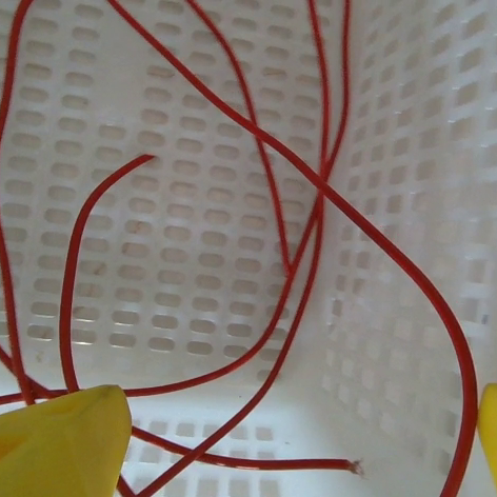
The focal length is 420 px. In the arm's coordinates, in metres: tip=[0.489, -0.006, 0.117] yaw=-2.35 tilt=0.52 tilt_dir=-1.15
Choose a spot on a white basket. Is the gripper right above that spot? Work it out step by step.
White basket: pixel (489, 152)
Where the gripper would land: (261, 340)
Gap right in the image ≈ 0.053 m
Gap up in the image ≈ 0.061 m
Image right, in the arm's axes = (cos(yaw), sin(yaw)) = (cos(-2.35), sin(-2.35)) = (-0.703, -0.711)
Image up, in the arm's axes = (-sin(yaw), cos(yaw)) = (0.711, -0.703)
Move = gap right × image right + gap up × image up = 0.053 × (-0.703, -0.711) + 0.061 × (0.711, -0.703) = (0.006, -0.081) m
Goal = tip + move = (0.489, -0.006) + (0.006, -0.081) = (0.495, -0.087) m
Distance to move = √(0.006² + (-0.081)²) = 0.081 m
Lined up (within 0.02 m)? 0.081 ≥ 0.02, so no
